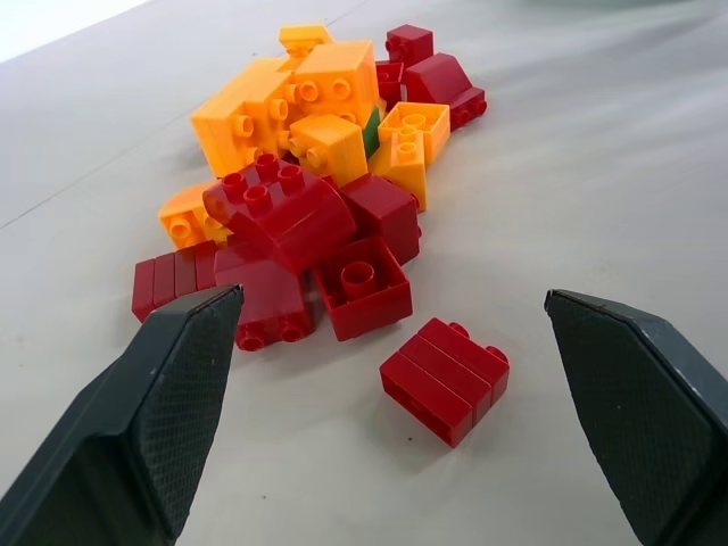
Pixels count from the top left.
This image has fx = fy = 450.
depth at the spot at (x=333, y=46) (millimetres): 231
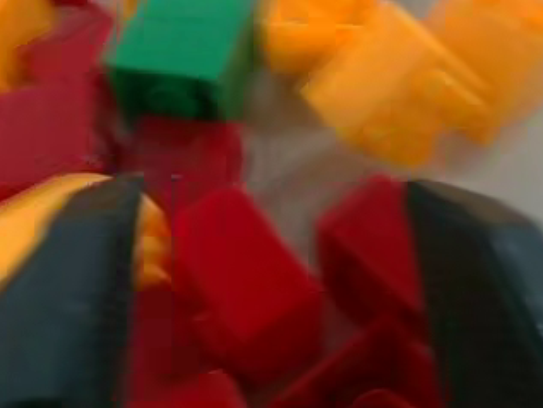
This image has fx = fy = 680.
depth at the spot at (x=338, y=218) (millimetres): 134
